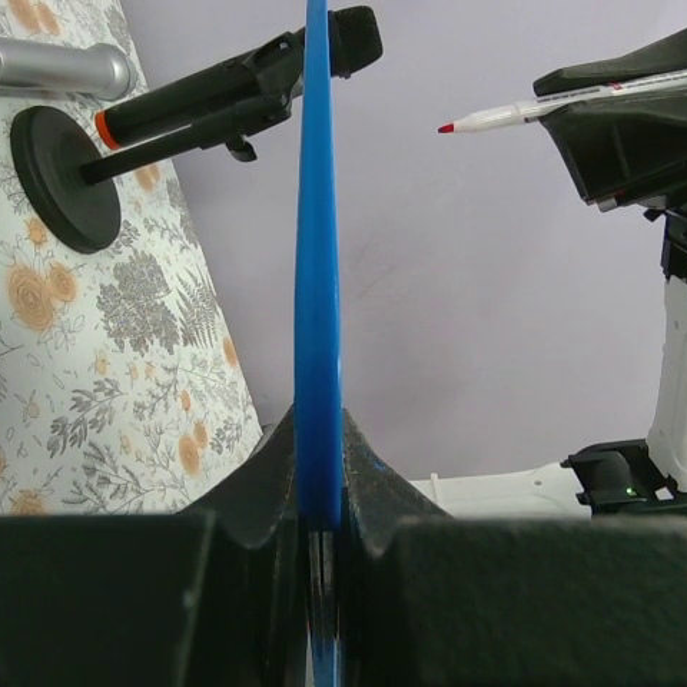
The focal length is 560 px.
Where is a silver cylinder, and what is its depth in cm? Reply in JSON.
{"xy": [99, 70], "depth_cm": 48.1}
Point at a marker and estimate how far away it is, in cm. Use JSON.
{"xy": [528, 110], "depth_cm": 24.0}
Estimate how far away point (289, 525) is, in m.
0.071
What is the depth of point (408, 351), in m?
0.789
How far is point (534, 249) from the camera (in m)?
0.742
